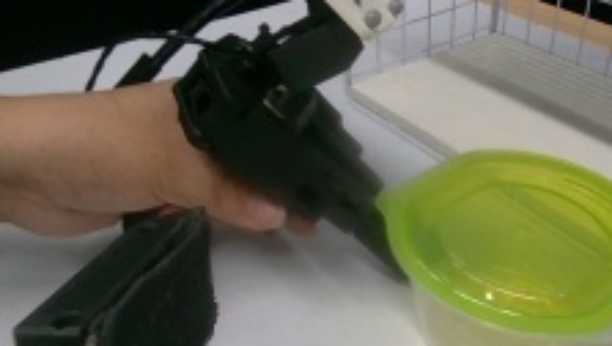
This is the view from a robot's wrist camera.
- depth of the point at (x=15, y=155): 0.261 m
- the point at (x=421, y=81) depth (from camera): 0.435 m
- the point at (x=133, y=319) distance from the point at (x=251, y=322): 0.214 m
